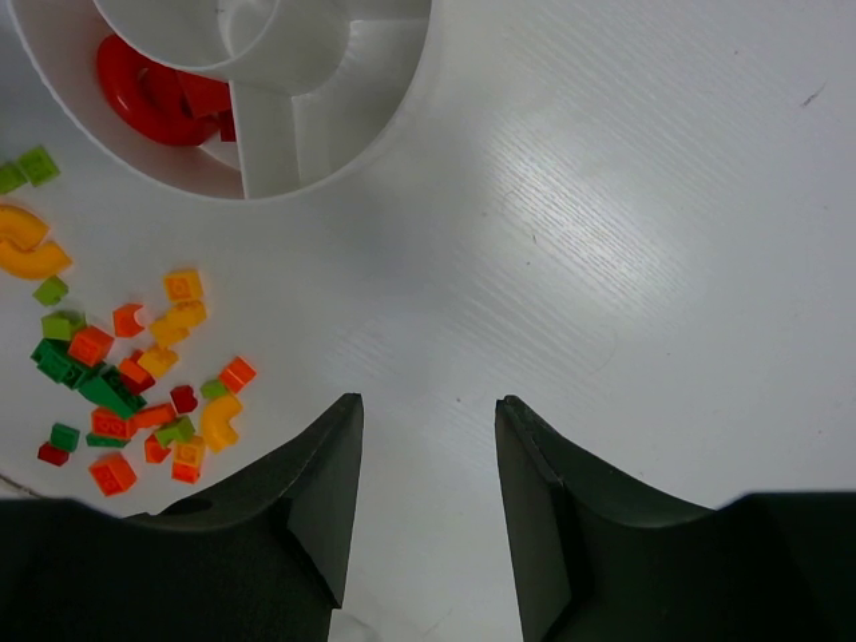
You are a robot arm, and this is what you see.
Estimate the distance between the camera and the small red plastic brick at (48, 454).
0.344 metres

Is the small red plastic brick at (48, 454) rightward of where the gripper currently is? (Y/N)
N

